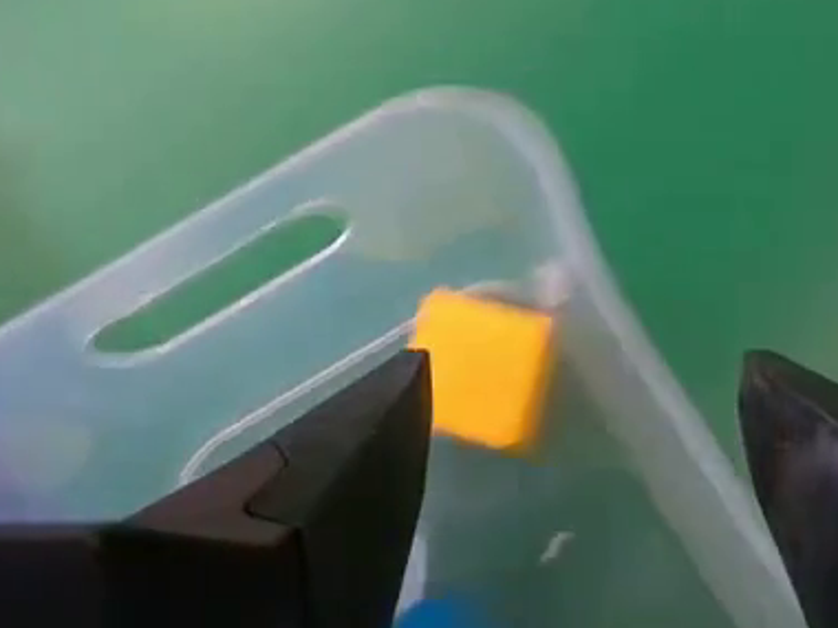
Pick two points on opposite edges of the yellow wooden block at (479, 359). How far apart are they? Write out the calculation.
Real span: about 3.2 cm
Edge pixels: (463, 439), (491, 301)
Apparent span = sqrt((491 - 463)^2 + (439 - 301)^2) = 141 px
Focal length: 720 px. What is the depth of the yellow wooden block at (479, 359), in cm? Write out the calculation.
Depth = focal length * real span / apparent span = 720 * 3.2 / 141 = 16.3 cm
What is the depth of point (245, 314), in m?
0.219
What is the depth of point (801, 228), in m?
0.201
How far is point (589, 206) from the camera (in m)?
0.212
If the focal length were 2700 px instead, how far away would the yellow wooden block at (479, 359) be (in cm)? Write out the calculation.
Depth = focal length * real span / apparent span = 2700 * 3.2 / 141 = 61.3 cm
